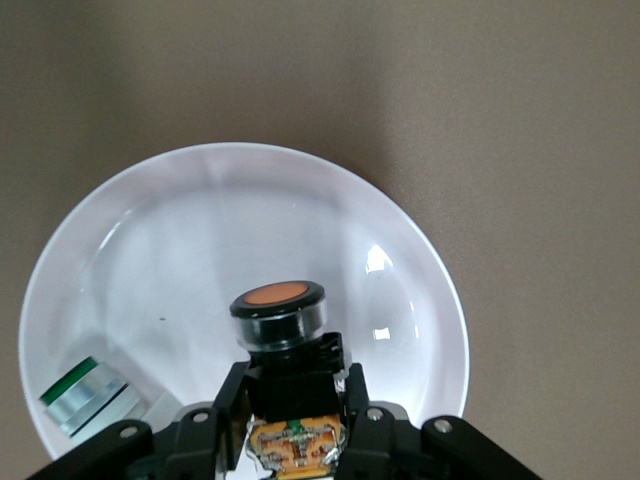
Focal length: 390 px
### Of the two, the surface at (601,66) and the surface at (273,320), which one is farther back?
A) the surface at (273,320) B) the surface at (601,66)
B) the surface at (601,66)

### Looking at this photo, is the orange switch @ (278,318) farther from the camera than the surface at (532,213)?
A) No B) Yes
A) No

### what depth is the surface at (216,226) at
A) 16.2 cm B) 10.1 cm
A) 16.2 cm

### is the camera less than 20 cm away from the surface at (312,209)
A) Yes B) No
A) Yes

